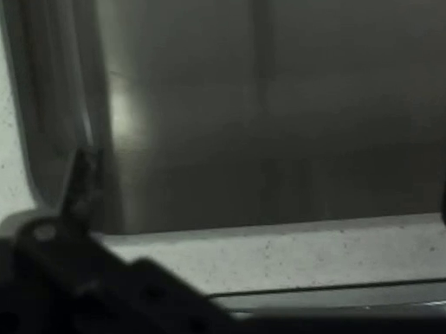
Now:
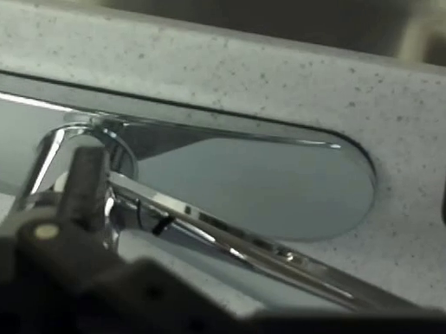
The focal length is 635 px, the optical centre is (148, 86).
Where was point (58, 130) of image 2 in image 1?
hidden
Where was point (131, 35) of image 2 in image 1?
[425, 236]
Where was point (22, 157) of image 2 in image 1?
out of view
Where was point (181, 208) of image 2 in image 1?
out of view
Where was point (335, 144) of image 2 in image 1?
out of view
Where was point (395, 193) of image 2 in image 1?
out of view
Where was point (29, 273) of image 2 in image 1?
on the gripper
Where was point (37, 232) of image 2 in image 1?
on the gripper
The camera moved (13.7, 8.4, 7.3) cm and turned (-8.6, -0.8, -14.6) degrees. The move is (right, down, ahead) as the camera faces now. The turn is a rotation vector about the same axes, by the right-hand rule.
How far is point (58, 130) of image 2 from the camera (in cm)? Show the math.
Match in image 1: hidden, so can't triangulate
Estimated depth ≈ 27.5 cm
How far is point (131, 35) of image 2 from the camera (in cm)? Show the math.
Match in image 1: (425, 236)
Lens distortion: small
Corrected for the turn = (425, 236) rotated by (8.6, 0.8, 14.6) degrees = (393, 203)
Shift in x = 393 - 131 = 262 px
Pixels from centre = 393 - 148 = 245 px
Depth = (focal length × move right - pixels from centre × move ahead) / shift = (635 × 13.7 - 245 × 7.3) / 262 = (8699.5 - 1788.5) / 262 = 6911 / 262 = 26.4 cm
